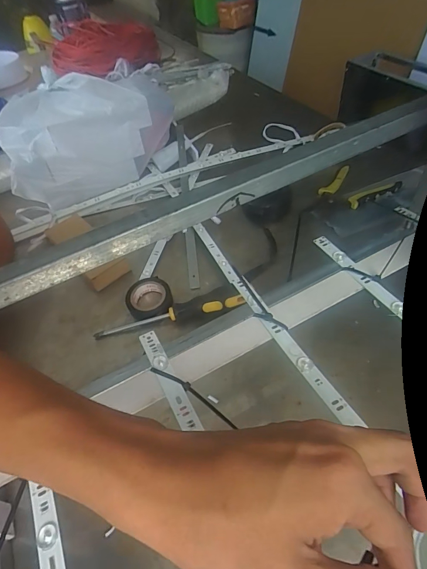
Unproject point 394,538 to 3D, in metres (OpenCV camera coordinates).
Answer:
(0.075, 0.105, 0.147)

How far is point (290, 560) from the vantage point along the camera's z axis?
0.428ft

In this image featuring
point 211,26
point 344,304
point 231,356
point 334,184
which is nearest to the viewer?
point 231,356

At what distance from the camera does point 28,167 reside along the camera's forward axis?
574 mm

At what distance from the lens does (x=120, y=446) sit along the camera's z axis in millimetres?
157

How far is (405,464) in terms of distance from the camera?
6.69 inches

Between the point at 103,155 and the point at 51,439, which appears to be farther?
the point at 103,155

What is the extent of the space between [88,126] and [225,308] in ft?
1.25

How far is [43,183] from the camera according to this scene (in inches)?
23.49

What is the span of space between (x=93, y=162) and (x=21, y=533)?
0.53 metres

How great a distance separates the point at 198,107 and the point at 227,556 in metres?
0.79

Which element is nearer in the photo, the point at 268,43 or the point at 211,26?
the point at 268,43

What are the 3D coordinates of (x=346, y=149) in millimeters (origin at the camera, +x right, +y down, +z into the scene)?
(118, -119, 313)

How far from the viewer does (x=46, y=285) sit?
257mm

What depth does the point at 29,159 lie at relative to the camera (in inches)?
22.46

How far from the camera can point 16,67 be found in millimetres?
1014

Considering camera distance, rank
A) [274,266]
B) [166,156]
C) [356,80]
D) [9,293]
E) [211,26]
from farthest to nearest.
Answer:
[211,26], [356,80], [166,156], [274,266], [9,293]

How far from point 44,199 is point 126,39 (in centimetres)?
68.7

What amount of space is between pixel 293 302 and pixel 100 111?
45.0 centimetres

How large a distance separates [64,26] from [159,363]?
109.6 cm

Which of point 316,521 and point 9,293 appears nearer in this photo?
point 316,521

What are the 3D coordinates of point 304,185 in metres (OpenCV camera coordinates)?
(0.148, -0.161, 0.575)

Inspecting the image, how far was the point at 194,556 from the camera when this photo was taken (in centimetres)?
13.4
